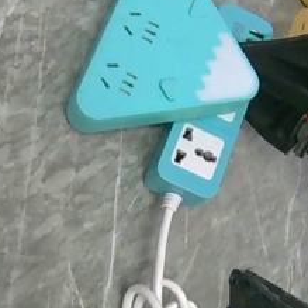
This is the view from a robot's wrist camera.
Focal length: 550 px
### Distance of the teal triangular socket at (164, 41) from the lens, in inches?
Maybe 15.3 inches.

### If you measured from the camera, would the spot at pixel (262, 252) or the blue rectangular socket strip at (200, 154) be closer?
That would be the blue rectangular socket strip at (200, 154).

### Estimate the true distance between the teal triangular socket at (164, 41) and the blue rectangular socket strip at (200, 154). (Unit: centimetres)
They're about 8.5 centimetres apart.

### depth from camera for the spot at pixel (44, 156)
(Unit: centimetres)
37.0 centimetres.

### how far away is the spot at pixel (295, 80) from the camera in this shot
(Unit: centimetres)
Around 42.7 centimetres.

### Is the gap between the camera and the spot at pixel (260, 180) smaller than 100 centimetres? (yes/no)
Yes

